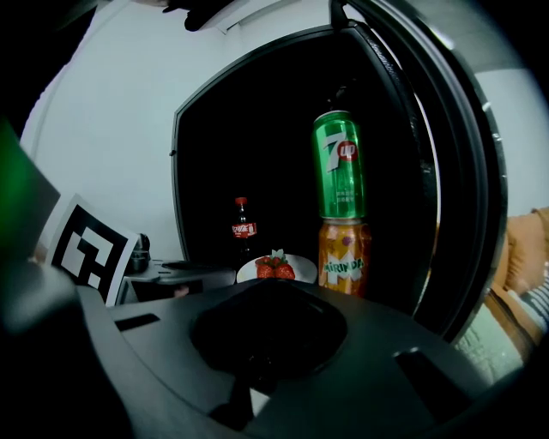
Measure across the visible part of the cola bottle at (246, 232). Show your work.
Actual span ≈ 5.2 cm
Edges: (232, 233), (255, 232)
Apparent span = √((255 - 232)² + (233 - 232)²) = 23 px
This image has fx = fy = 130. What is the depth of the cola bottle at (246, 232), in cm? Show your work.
Distance = focal length · actual span / apparent span = 130 · 5.2 / 23 = 29.4 cm
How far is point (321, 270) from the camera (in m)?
0.135
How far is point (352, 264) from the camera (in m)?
0.109
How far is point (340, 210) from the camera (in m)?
0.109
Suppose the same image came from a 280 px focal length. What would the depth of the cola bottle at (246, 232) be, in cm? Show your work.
Distance = focal length · actual span / apparent span = 280 · 5.2 / 23 = 63.3 cm
